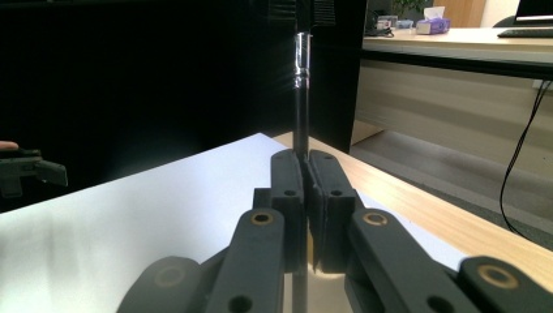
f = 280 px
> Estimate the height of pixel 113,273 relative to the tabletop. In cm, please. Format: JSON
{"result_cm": 0.0}
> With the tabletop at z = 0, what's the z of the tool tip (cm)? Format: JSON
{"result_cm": 21.5}
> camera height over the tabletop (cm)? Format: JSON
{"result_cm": 27.5}
